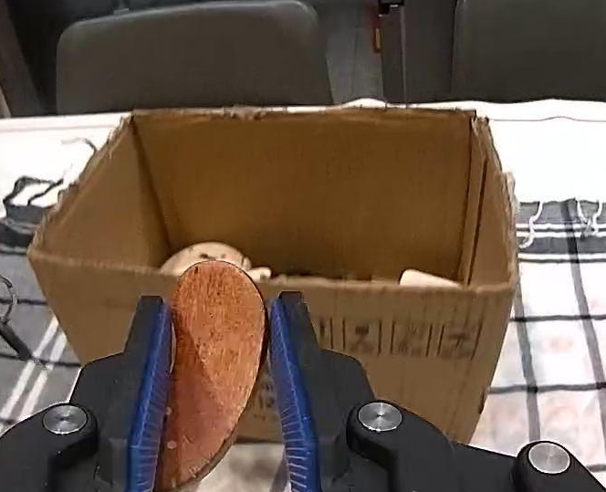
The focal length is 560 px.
From the camera's viewpoint, the farther of the spot at pixel (479,213) and the box located at (366,332) is the spot at pixel (479,213).
Checking the spot at pixel (367,60) against the spot at pixel (151,460), the one with less depth is the spot at pixel (151,460).
The distance of the box located at (366,332) from the spot at pixel (229,196) is about 18.2 cm.
